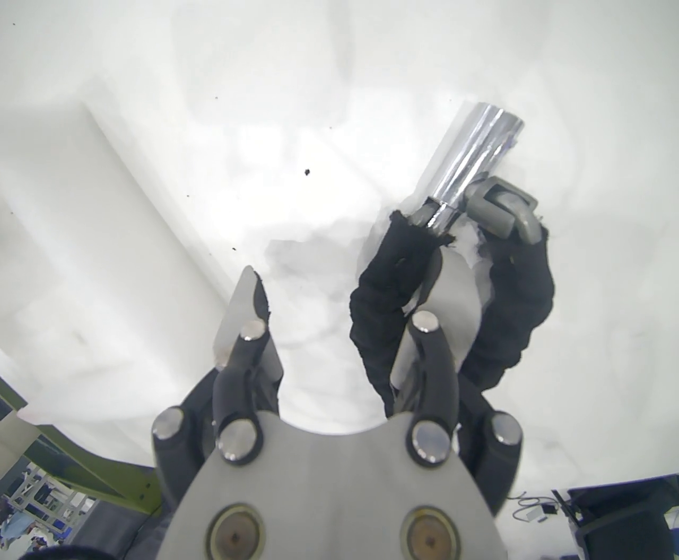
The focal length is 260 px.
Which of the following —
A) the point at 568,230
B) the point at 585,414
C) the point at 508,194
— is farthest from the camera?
the point at 585,414

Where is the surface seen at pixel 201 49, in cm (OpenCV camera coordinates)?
(-5.3, -8.5, 9.1)

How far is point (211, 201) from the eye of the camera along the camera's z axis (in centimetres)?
12.4

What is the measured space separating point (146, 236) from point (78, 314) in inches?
4.03

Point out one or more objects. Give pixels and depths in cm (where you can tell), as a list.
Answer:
- chrome cylinder (469,154): 9.0 cm
- black fabric-covered cable (372,314)

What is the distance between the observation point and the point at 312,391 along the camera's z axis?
0.193m

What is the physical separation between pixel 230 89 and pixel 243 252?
2.91 inches

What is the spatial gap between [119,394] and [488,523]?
0.205 metres

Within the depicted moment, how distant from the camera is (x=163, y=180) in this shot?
0.397ft

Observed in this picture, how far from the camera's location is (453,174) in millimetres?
94

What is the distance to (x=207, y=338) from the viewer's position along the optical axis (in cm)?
13.9

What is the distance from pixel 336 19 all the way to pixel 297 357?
0.176 meters

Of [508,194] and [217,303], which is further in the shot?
[217,303]

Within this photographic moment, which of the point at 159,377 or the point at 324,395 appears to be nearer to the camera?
the point at 159,377

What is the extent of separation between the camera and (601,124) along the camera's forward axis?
8.7 centimetres

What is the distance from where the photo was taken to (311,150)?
106mm

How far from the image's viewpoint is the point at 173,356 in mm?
121

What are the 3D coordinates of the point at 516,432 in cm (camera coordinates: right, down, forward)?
(4.8, 4.4, 6.6)
